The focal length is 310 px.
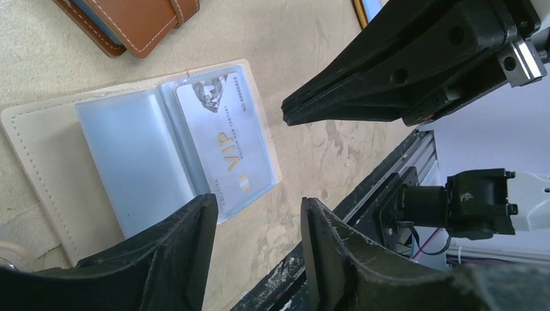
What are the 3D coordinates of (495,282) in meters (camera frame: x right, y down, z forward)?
(0.023, 0.013, 0.032)

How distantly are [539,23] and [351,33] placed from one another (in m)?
0.30

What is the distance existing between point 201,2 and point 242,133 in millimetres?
96

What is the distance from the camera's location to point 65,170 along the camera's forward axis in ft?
0.47

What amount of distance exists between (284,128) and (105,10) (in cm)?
16.9

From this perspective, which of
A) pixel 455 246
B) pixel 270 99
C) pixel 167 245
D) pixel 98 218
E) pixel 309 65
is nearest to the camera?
pixel 167 245

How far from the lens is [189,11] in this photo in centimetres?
18.1

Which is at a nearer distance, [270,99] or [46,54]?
[46,54]

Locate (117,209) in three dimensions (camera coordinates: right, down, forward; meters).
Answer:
(-0.076, 0.026, 0.146)

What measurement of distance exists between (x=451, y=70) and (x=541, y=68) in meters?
0.03

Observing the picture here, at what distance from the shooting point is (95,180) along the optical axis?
154mm

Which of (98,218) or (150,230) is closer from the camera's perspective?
(150,230)

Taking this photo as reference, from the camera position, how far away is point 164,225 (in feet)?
0.33

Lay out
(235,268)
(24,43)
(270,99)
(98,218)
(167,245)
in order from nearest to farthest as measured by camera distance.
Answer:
(167,245)
(24,43)
(98,218)
(235,268)
(270,99)

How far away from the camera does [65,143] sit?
144 mm

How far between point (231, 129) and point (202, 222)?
10.3cm

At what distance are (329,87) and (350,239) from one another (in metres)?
0.12

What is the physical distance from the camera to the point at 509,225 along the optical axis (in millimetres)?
371

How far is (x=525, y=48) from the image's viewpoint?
127 millimetres

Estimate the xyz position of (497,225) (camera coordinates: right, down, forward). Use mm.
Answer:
(277, 87, 379)

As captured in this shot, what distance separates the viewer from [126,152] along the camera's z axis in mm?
154

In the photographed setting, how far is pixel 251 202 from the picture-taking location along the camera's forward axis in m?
0.22
